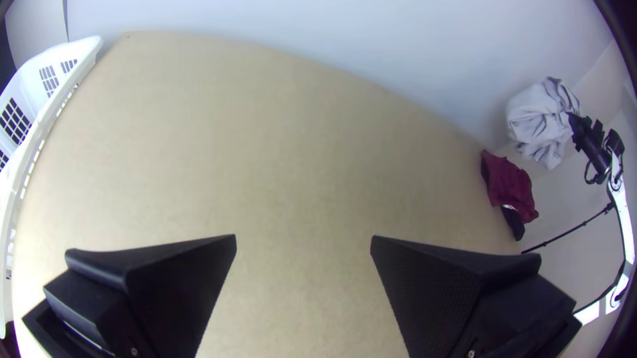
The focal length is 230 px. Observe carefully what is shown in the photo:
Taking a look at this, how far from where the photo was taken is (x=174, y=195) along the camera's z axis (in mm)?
220

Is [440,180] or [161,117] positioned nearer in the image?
[161,117]

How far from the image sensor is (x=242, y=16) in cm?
41.0

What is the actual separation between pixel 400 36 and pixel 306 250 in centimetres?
53.9

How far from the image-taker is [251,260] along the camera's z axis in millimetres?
223

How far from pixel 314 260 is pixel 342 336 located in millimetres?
98

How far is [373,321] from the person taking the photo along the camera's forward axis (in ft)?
0.770

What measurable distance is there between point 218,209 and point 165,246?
0.173 meters

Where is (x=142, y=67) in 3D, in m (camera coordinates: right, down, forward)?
(-0.263, -0.191, 0.275)

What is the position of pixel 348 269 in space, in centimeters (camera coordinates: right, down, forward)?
(5.4, 10.3, 25.6)

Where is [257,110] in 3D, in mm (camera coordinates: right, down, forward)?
(-65, -106, 316)

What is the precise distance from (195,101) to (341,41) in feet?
1.270

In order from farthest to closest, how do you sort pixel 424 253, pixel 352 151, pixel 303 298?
pixel 352 151 → pixel 303 298 → pixel 424 253

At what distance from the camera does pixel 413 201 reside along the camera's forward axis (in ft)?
1.163

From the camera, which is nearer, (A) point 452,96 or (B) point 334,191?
(B) point 334,191

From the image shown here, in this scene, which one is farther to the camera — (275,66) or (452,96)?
(452,96)

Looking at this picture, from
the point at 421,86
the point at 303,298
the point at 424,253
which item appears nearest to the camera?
the point at 424,253

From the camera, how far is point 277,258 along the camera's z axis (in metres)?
0.234

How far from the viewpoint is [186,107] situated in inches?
10.81

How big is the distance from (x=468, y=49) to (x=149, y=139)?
2.469ft

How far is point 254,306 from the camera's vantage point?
201mm

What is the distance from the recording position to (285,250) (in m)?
0.241

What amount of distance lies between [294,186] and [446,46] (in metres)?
0.567
